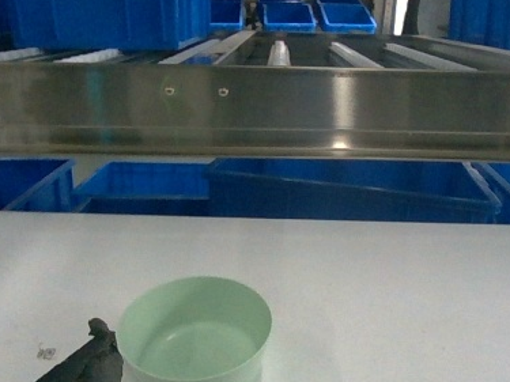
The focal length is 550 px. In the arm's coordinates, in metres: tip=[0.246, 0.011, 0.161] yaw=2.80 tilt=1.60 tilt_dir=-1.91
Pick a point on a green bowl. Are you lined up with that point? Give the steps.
Green bowl: at (193, 339)
Where the gripper would land if lowered vertically: below the image
Offset right in the image ≈ -0.099 m
Offset up in the image ≈ 0.285 m
Image right, in the arm's axes = (cos(yaw), sin(yaw)) = (cos(2.80), sin(2.80)) = (-0.942, 0.335)
Image up, in the arm's axes = (-sin(yaw), cos(yaw)) = (-0.335, -0.942)
Move = offset right × image right + offset up × image up = -0.099 × (-0.942, 0.335) + 0.285 × (-0.335, -0.942) = (-0.002, -0.302) m
Goal = tip + move = (0.246, 0.011) + (-0.002, -0.302) = (0.244, -0.291) m
Length of the move = √((-0.002)² + (-0.302)²) = 0.302 m
Lined up (within 0.02 m)? 0.302 ≥ 0.02, so no
